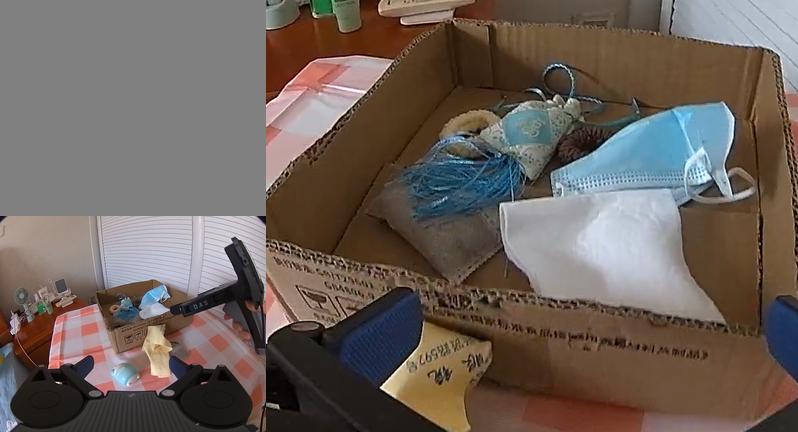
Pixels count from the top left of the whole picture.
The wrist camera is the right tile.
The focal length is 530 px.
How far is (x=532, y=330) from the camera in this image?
0.681 ft

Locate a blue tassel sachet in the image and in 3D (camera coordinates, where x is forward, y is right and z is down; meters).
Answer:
[485, 168], at (0.314, -0.027, -0.028)

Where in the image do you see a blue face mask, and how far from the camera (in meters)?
(651, 153), 0.317 meters

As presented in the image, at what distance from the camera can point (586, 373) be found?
0.222 metres

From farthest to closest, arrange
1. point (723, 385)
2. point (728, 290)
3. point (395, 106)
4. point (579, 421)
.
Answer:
point (395, 106) > point (728, 290) > point (579, 421) > point (723, 385)

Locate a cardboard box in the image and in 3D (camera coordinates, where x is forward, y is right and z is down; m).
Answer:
(543, 348), at (0.215, 0.004, 0.054)

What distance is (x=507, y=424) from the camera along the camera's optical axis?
0.800 ft

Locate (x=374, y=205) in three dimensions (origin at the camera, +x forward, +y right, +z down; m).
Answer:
(0.313, -0.095, -0.005)

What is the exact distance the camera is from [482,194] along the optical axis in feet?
0.989

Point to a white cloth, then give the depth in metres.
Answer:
(608, 247), 0.276 metres

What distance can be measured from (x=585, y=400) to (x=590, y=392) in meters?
0.017

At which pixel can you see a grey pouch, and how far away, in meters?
(450, 233), 0.289 meters

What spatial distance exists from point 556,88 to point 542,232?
0.171 metres

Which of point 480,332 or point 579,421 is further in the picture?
point 579,421

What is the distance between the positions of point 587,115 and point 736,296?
0.625ft

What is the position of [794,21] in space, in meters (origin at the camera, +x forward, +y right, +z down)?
(0.537, 0.300, -0.222)

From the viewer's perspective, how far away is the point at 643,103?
40.3 centimetres

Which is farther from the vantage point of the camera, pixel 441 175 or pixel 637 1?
pixel 637 1

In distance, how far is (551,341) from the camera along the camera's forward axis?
0.687 feet

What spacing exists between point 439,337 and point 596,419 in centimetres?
8.8

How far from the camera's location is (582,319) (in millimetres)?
193

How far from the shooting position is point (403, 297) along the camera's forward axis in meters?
0.124
